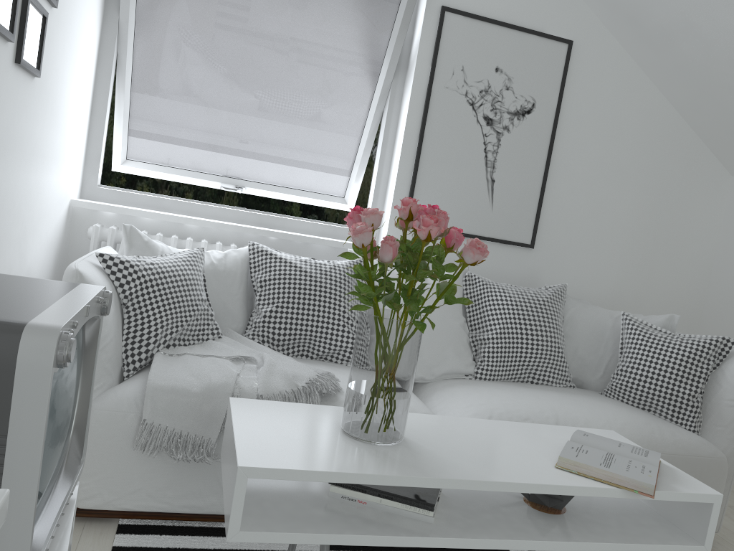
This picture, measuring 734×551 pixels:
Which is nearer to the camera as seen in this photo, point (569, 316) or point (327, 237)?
point (569, 316)

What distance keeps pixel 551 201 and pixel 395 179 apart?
857 millimetres

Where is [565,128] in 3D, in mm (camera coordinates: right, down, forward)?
(1032, -761, 3299)

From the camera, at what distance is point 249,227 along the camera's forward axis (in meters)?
2.89

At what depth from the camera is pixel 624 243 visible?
3470 millimetres

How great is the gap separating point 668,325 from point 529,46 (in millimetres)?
1510

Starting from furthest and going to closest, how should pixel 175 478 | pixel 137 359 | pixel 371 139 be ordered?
pixel 371 139 → pixel 137 359 → pixel 175 478

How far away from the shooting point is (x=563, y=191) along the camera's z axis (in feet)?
11.0

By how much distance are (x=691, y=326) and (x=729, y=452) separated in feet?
4.18

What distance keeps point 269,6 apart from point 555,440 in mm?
2265

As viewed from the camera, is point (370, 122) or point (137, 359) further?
point (370, 122)

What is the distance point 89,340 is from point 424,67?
7.77 ft

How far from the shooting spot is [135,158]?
3283 millimetres

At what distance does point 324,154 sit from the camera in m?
3.41

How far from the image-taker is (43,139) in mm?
2122

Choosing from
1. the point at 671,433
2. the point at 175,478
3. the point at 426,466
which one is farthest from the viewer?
the point at 671,433

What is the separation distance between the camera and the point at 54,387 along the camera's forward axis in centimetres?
88

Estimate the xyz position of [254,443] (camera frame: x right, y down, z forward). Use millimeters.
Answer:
(-249, 372, 1413)

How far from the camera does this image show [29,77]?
6.12ft

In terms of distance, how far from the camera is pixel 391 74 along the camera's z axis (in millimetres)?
3162

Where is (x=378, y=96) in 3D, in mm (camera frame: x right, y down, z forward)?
(60, -907, 3224)

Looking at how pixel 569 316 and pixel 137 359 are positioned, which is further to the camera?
pixel 569 316

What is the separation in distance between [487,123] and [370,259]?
1915 millimetres
